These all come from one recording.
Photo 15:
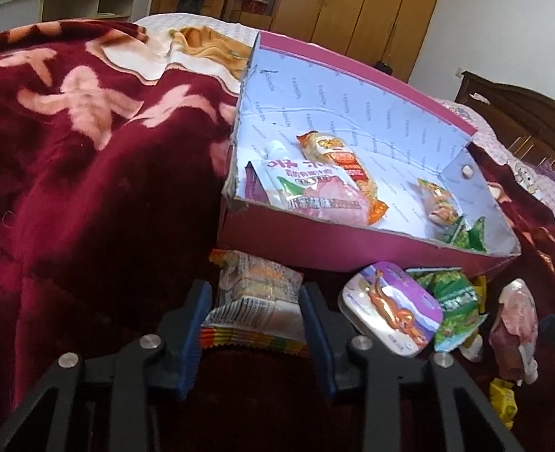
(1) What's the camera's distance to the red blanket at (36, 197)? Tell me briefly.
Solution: Its depth is about 121 mm.
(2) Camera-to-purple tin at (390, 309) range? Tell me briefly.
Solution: 140 mm or so.
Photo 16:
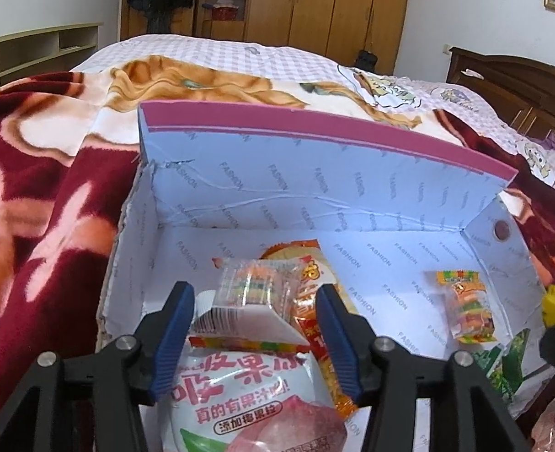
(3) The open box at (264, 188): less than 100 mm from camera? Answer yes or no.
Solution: No
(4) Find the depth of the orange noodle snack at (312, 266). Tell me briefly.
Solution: 150 mm, roughly.
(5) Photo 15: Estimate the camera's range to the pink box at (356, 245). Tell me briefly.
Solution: The depth is 151 mm.
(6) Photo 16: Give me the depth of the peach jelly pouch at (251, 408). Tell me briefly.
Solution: Estimated at 89 mm.
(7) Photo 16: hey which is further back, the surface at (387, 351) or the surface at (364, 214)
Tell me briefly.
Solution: The surface at (364, 214), by depth.
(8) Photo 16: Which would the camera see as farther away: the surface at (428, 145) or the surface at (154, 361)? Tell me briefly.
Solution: The surface at (428, 145) is farther.
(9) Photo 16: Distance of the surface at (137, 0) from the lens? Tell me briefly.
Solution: 1944 mm from the camera.
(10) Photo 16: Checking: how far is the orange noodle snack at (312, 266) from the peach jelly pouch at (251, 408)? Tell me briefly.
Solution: Estimated: 82 mm.
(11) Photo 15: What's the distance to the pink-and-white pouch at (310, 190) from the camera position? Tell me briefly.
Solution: It's roughly 164 mm from the lens.
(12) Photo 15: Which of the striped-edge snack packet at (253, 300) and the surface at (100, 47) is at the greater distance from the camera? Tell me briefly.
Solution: Probably the surface at (100, 47).
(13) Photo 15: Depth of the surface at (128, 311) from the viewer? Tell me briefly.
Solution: It's 106 mm away.
